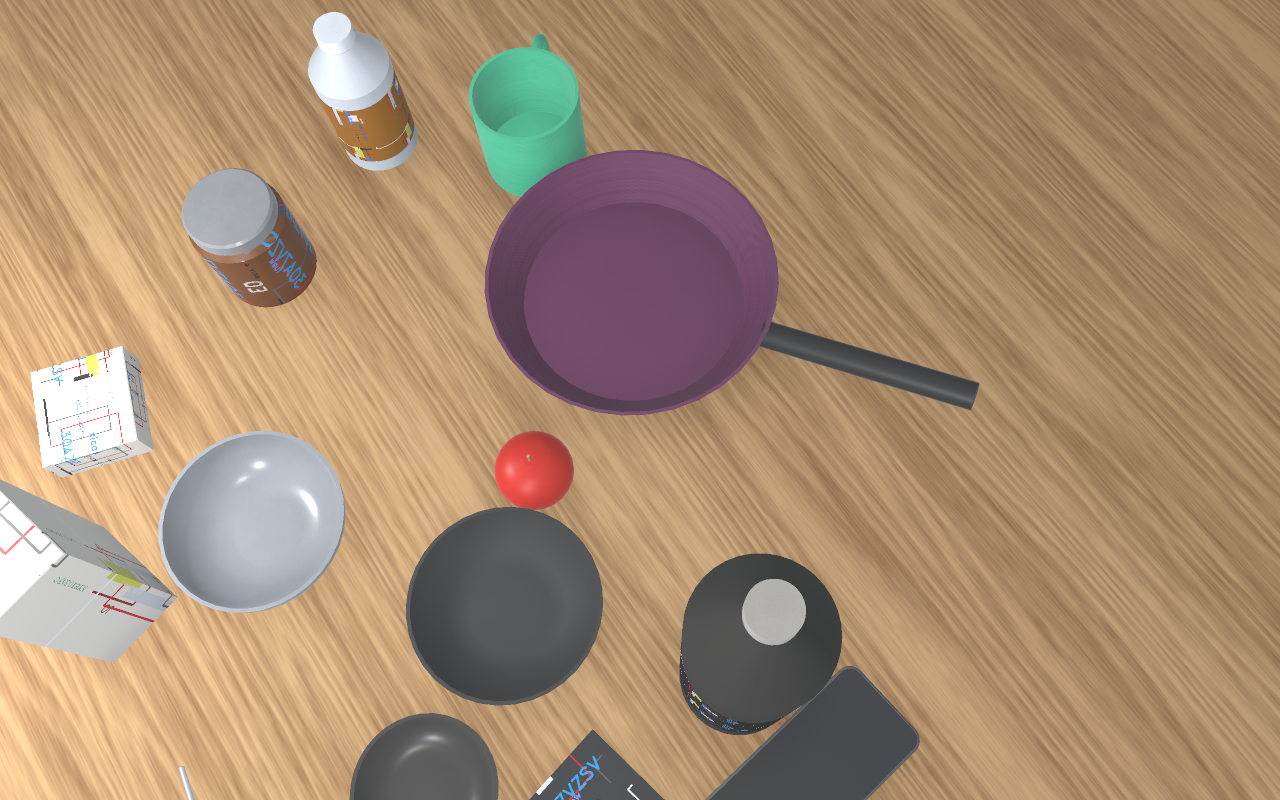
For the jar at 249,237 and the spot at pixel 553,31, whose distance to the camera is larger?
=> spot at pixel 553,31
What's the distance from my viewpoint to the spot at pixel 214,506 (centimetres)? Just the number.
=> 86.0
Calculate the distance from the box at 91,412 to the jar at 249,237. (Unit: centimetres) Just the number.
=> 19.8
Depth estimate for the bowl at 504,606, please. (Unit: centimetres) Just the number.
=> 83.3
